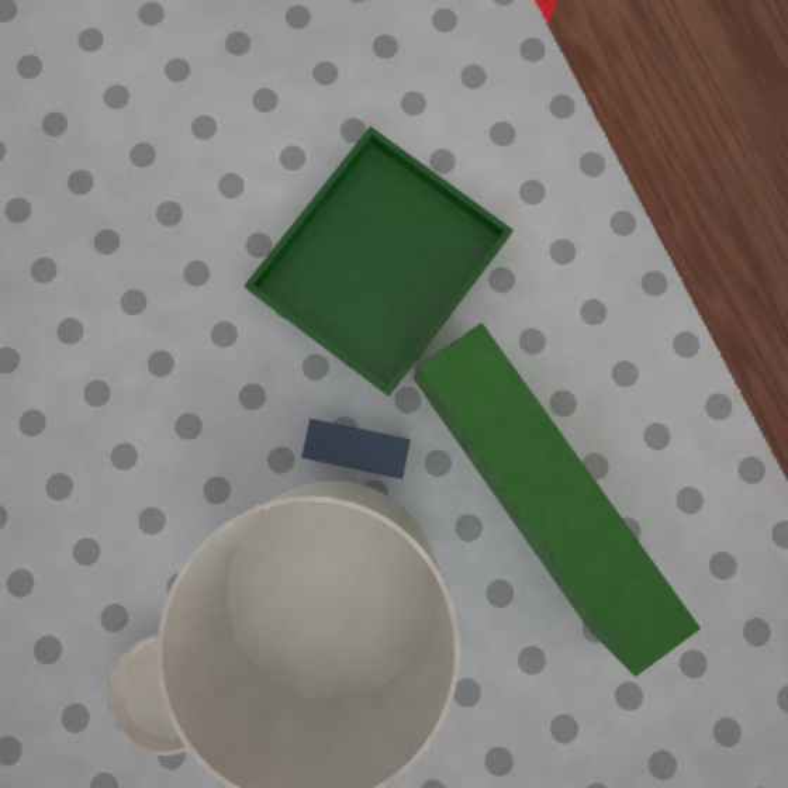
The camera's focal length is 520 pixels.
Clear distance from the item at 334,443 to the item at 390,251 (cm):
2 centimeters
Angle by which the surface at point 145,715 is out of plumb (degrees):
90°
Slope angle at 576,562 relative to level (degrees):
0°
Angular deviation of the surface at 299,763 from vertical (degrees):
1°
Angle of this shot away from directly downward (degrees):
4°
